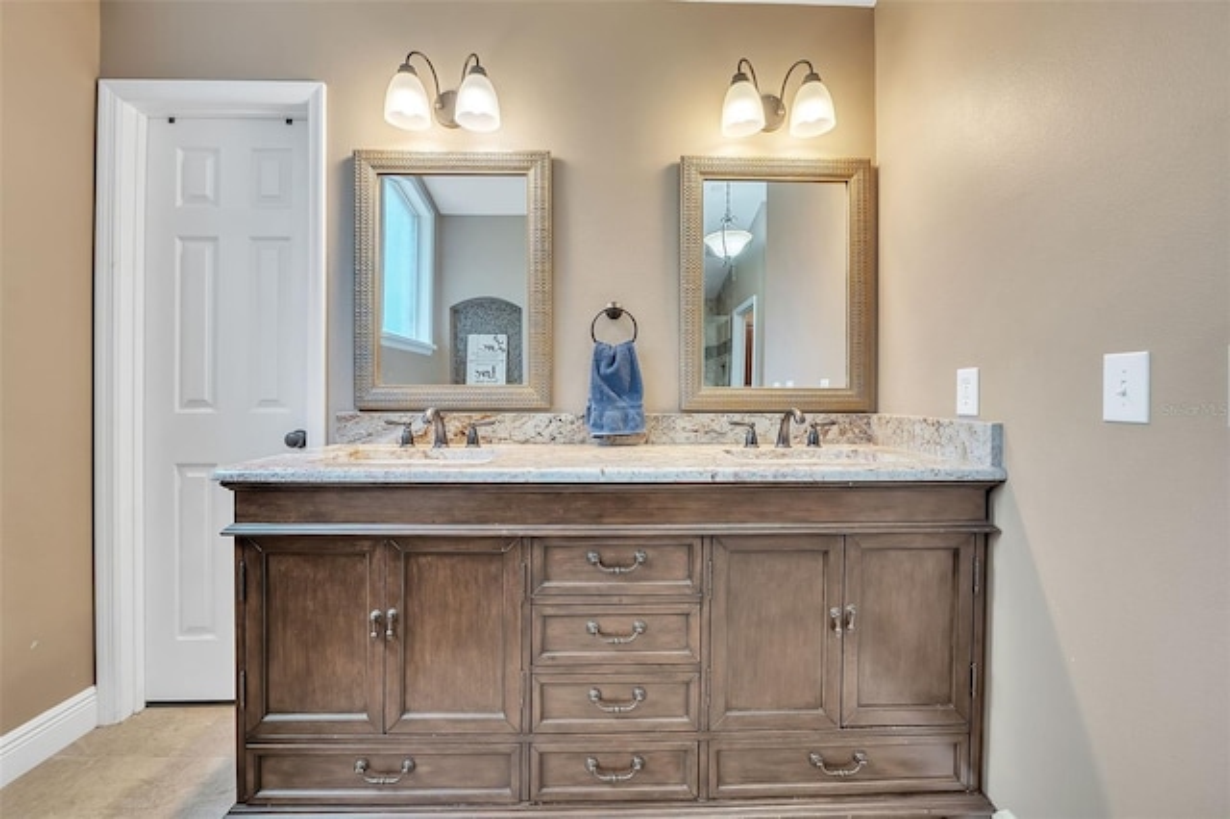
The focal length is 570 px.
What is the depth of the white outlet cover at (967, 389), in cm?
136.5
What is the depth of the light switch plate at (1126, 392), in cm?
94.4
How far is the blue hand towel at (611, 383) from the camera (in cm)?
175.6
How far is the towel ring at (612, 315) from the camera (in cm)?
182.3
